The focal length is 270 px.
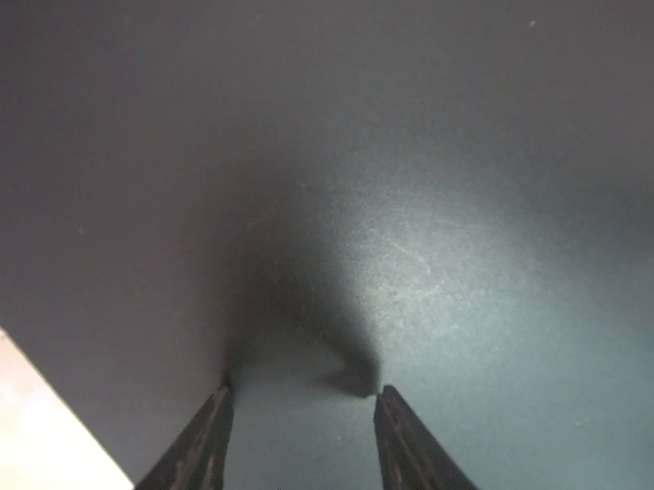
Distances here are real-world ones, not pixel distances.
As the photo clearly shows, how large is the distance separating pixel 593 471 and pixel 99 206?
220 mm

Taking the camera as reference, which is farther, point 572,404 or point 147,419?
point 572,404

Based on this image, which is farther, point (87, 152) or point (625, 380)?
point (625, 380)

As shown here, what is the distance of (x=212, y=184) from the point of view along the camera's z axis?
0.233 ft

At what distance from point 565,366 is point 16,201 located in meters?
0.18

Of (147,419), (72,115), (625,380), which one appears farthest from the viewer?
(625,380)

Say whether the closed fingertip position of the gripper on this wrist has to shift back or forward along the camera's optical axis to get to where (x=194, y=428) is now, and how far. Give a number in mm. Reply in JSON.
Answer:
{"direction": "back", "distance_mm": 24}

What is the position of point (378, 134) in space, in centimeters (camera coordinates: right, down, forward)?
(1.3, -2.7, 7.4)

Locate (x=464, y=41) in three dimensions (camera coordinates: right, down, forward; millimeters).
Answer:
(33, -47, 70)

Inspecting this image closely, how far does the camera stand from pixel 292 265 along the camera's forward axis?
8.2 centimetres

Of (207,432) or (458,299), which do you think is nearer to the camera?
(207,432)

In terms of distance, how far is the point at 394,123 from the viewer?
74 mm

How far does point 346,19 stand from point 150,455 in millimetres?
145

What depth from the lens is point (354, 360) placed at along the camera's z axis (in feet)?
0.32

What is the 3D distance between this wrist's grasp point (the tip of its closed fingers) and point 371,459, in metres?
0.04

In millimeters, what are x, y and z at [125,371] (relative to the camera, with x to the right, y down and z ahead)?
(-66, 39, 85)

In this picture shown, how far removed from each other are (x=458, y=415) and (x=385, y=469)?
0.136 feet

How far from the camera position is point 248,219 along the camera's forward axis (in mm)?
75

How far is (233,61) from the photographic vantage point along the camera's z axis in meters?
0.06

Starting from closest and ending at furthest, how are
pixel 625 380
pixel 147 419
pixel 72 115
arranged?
1. pixel 72 115
2. pixel 147 419
3. pixel 625 380

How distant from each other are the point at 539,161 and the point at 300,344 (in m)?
0.09

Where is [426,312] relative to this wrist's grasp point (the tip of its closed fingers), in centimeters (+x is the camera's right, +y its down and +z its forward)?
(4.2, -3.0, 0.1)

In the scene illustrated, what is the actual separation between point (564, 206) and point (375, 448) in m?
0.10

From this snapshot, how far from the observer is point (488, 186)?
0.08m

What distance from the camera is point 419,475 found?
0.07 metres

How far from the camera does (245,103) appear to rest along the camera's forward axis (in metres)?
0.07

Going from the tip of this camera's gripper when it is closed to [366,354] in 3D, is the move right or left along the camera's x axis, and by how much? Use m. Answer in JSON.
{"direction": "right", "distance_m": 0.022}
